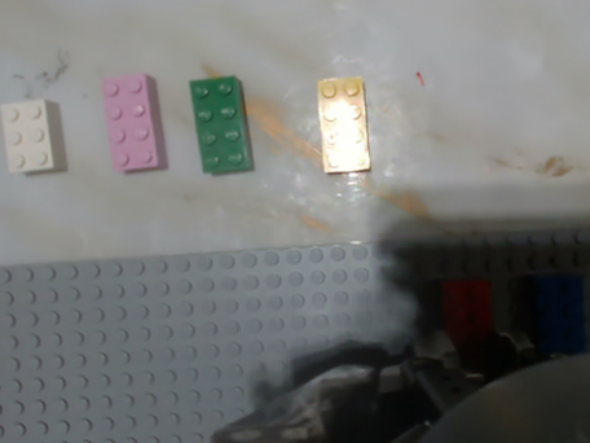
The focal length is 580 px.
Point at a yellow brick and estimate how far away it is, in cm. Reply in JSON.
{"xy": [344, 124], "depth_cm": 20.5}
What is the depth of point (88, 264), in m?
0.211
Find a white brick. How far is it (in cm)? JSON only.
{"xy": [32, 135], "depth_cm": 20.3}
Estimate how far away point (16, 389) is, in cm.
21.3
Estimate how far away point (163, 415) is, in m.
0.214
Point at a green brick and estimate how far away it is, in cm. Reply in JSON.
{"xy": [220, 123], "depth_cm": 20.4}
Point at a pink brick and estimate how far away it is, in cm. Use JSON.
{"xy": [130, 121], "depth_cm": 20.4}
